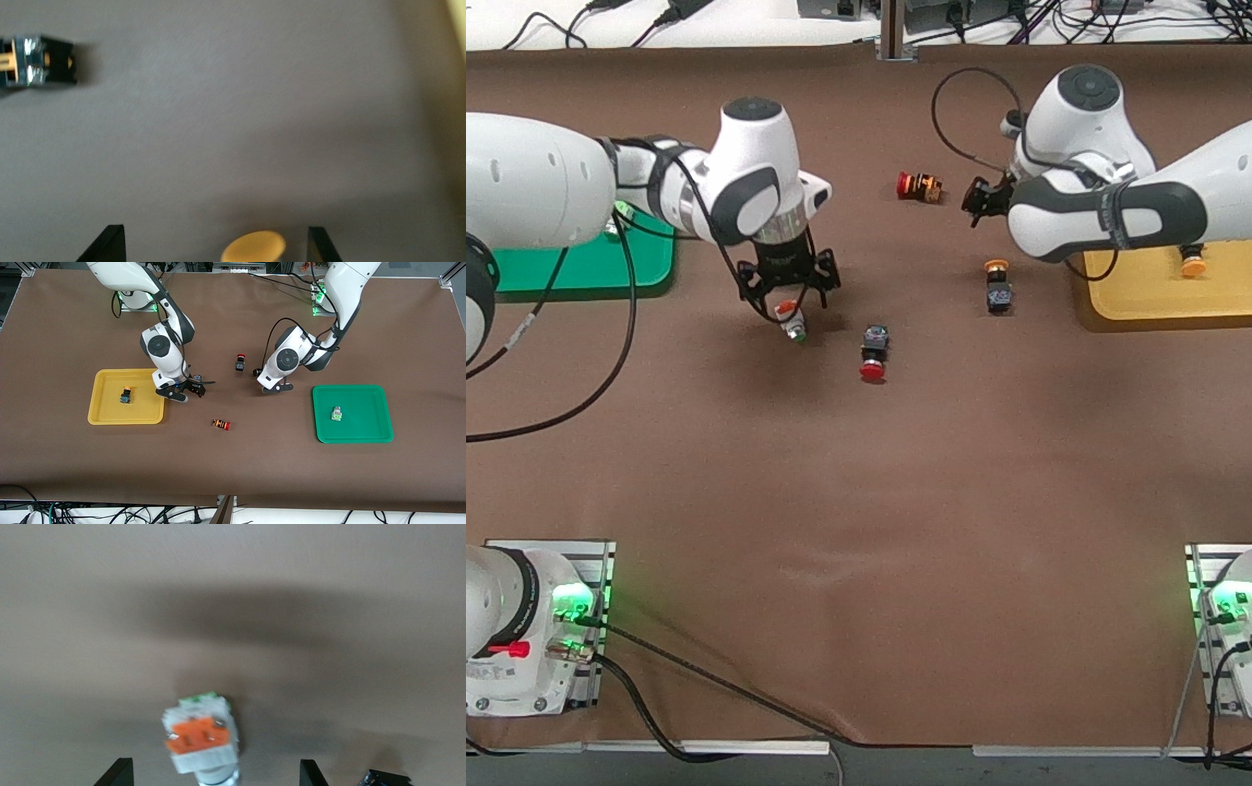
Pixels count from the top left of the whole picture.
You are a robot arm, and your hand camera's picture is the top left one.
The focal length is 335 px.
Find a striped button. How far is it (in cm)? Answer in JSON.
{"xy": [15, 62], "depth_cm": 19.5}
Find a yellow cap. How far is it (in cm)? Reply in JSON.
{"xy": [254, 253], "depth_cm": 19.8}
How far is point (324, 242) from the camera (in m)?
0.133
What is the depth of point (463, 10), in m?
0.163
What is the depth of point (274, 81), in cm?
21.1
